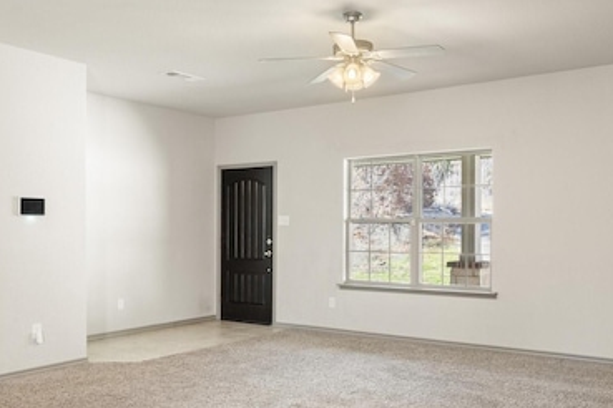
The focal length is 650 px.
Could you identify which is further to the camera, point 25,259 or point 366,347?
point 366,347

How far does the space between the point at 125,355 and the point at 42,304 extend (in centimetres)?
100

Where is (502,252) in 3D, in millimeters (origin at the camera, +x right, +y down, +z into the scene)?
(1900, 476, 6208)

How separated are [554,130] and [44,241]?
15.1 ft

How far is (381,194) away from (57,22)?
3776 millimetres

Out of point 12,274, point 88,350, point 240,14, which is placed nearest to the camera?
point 240,14

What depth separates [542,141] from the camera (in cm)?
601

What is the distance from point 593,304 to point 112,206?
4.99 meters

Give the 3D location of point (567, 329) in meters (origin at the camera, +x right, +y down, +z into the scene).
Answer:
(2.39, 1.15, 5.82)

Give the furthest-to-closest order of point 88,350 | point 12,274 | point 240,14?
1. point 88,350
2. point 12,274
3. point 240,14

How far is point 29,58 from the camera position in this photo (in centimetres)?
541

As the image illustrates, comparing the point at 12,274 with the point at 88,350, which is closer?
the point at 12,274

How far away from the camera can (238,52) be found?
17.5ft

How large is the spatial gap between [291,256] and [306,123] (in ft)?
5.17

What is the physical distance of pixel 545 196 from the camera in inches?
236

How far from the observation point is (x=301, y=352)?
242 inches

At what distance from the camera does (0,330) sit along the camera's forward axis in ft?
16.8

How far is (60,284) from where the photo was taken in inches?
219

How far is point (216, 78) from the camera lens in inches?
247

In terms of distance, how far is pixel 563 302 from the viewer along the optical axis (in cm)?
584

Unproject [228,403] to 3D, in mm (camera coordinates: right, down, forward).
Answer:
(-526, 1355, 4358)

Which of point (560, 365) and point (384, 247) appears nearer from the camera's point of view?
point (560, 365)

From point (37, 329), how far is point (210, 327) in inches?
104
